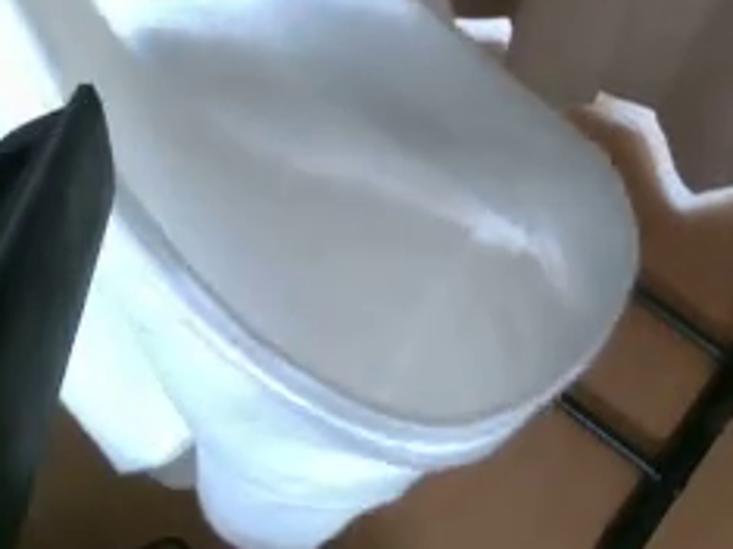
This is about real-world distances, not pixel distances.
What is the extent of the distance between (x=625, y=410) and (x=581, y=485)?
0.101 meters

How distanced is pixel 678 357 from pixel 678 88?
32.0cm

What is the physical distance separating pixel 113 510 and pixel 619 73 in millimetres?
779

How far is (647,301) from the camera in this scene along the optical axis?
48.06 inches

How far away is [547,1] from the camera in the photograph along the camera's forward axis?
3.359 feet

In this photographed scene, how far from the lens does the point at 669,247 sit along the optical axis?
125.4 centimetres

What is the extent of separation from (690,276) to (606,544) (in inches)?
13.41

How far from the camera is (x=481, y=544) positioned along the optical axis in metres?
1.163

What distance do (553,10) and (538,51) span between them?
8.6cm

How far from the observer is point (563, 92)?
47.95 inches

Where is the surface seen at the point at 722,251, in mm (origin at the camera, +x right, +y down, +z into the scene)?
(444, -30, 1252)

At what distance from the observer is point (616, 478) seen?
3.863ft

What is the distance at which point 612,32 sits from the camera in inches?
43.15

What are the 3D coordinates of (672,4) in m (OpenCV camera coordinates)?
(0.325, -0.286, 1.042)

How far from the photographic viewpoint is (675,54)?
1126 mm

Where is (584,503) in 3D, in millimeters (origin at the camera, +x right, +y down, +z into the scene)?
(249, 259, 1173)

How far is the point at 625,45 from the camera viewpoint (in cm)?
113.8
